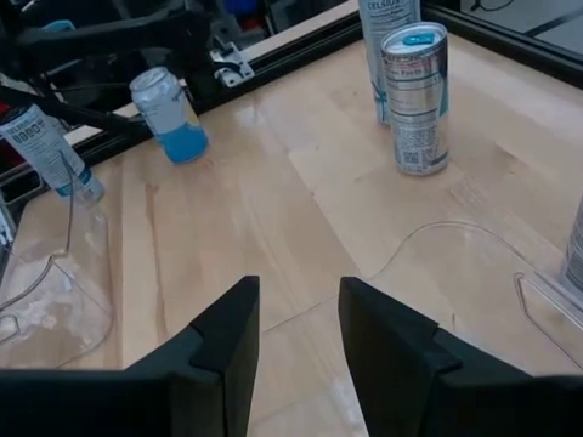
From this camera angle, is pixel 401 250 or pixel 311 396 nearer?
pixel 311 396

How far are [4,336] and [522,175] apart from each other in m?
0.489

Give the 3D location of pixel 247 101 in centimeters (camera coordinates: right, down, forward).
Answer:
(-7.3, -19.0, 63.4)

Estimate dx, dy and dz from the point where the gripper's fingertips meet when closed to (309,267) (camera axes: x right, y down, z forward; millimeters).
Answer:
(13, 27, 263)

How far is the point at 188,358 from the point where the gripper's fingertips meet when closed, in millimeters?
53

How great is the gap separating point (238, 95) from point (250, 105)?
0.049 metres

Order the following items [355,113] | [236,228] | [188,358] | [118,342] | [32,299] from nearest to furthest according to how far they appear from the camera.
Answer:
[188,358] < [32,299] < [118,342] < [236,228] < [355,113]

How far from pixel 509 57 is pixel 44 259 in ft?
2.146

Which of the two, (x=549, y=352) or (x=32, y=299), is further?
(x=32, y=299)

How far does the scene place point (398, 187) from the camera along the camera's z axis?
410mm

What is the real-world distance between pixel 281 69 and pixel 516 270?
485mm

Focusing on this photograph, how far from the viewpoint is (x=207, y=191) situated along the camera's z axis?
0.500 m

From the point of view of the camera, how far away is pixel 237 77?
65.3 centimetres

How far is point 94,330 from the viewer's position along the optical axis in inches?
15.23

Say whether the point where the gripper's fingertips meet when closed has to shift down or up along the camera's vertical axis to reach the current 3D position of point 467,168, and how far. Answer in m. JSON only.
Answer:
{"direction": "up", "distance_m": 0.069}

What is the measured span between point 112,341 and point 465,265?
0.334m

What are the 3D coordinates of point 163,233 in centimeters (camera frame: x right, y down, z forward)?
(-15.6, 1.8, 46.8)

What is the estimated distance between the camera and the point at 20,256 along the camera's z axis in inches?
20.63

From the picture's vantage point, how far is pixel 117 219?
51.7cm

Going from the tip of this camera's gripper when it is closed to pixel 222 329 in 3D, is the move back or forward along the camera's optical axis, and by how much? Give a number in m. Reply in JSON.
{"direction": "back", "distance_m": 0.038}

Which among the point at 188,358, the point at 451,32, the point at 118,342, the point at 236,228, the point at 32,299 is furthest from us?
the point at 451,32

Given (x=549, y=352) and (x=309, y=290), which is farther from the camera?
(x=309, y=290)

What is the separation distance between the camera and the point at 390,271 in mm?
345

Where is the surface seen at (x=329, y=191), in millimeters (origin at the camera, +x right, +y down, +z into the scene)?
(41, -30, 435)

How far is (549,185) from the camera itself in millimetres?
361

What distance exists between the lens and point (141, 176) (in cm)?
57.5

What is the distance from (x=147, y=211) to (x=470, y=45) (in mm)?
493
